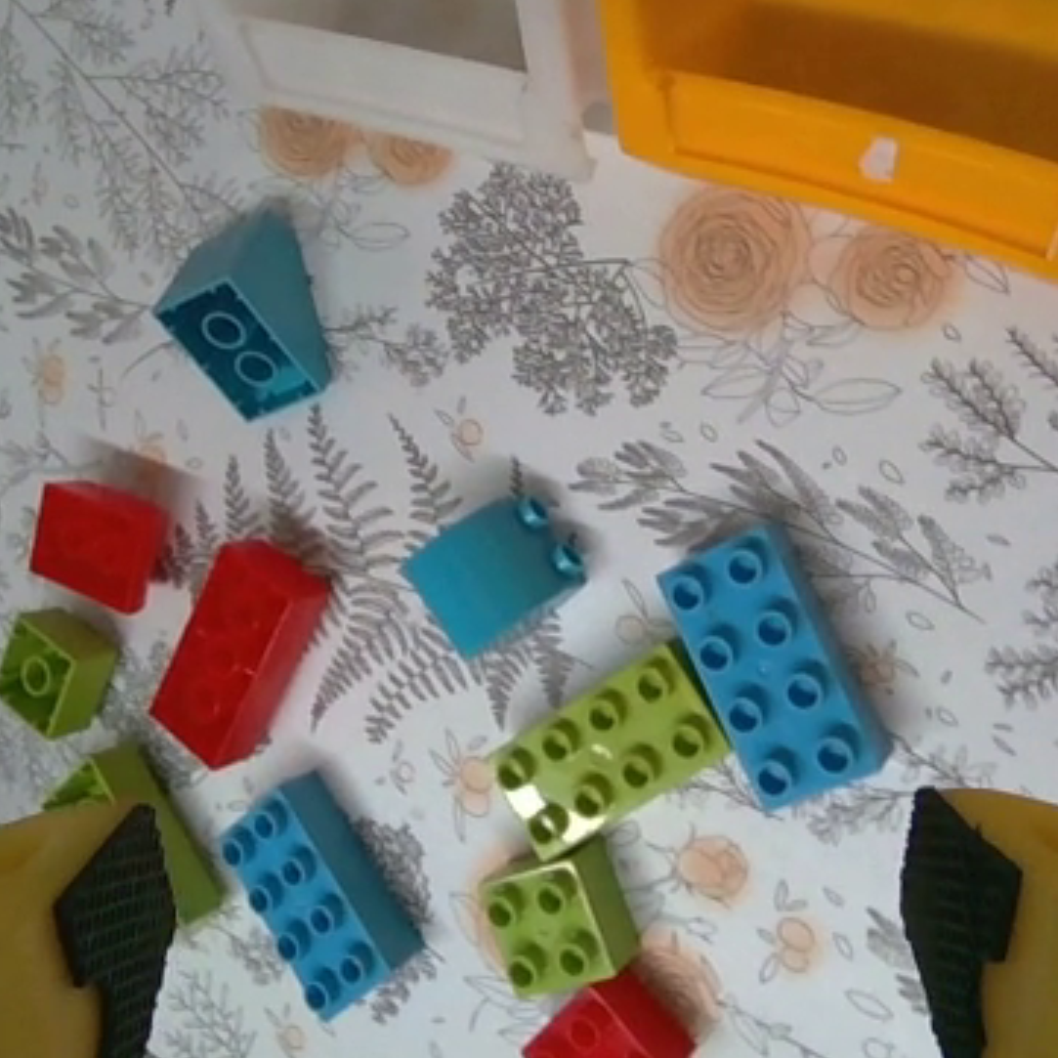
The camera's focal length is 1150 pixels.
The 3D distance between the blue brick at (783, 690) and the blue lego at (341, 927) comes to 0.155 m.
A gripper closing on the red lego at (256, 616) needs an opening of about 0.036 m.
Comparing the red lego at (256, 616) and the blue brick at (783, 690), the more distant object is the red lego.
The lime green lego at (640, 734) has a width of 0.030 m.
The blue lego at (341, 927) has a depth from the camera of 0.332 m.
